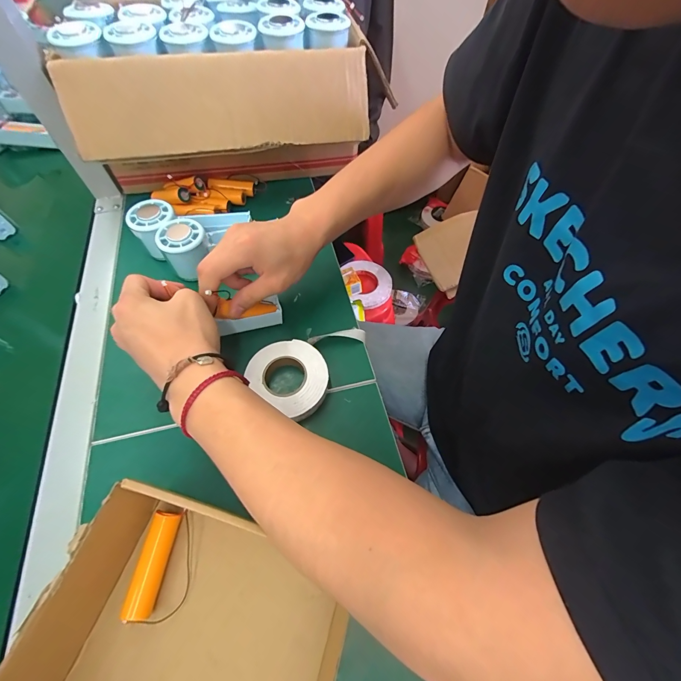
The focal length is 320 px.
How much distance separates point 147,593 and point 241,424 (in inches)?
6.74

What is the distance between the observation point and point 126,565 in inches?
10.72

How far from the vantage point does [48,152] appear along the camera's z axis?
61.0 cm

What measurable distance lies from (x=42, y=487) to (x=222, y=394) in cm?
23.2

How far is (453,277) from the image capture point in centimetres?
78.0

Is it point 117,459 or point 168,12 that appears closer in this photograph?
point 117,459

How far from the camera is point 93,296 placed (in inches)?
16.47

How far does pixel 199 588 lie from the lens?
0.876ft

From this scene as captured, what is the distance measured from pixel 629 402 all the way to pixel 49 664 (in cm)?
43.5

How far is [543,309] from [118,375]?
426 millimetres

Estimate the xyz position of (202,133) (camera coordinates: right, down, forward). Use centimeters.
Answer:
(-17.1, -25.6, 40.2)

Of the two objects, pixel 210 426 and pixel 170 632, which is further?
pixel 170 632

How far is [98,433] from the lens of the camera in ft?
1.081

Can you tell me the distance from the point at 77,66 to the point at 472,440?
2.055 feet

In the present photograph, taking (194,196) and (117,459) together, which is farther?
(194,196)

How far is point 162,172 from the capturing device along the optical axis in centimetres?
49.9

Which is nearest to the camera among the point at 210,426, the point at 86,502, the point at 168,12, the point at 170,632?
the point at 210,426

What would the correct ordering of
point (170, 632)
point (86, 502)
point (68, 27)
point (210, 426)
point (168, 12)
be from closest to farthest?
point (210, 426), point (170, 632), point (86, 502), point (68, 27), point (168, 12)

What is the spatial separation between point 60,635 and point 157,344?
0.754 ft

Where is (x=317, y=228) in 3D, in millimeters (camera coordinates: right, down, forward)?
(-25, -121, 351)

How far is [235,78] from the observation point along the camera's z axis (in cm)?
39.4

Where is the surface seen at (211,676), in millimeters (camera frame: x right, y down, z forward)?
(-96, 249, 241)

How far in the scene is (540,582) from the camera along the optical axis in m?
0.124
